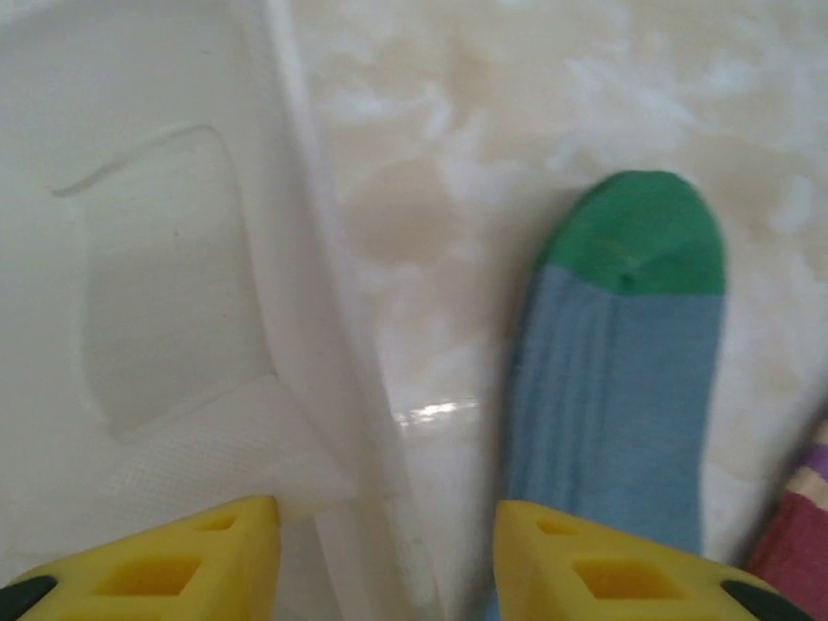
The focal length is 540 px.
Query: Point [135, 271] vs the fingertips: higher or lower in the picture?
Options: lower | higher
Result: higher
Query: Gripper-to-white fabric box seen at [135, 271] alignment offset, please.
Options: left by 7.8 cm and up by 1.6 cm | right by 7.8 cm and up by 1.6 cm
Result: left by 7.8 cm and up by 1.6 cm
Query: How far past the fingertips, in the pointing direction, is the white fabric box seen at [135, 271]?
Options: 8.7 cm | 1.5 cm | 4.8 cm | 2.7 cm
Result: 8.7 cm
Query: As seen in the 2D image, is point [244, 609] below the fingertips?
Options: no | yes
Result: yes
